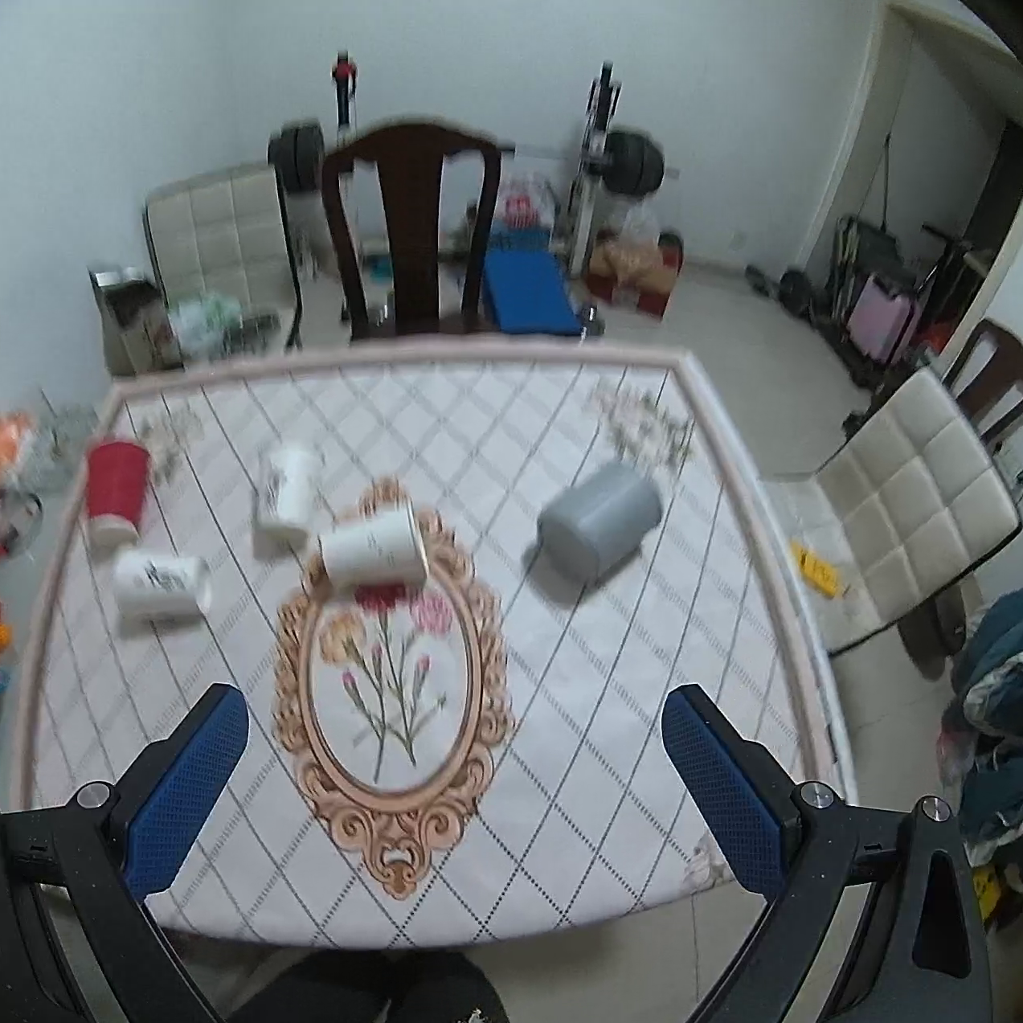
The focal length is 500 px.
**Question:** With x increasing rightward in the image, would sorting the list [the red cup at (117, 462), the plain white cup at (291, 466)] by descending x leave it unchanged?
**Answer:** no

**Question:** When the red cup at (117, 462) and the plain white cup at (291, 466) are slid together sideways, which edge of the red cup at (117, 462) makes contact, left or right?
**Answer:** right

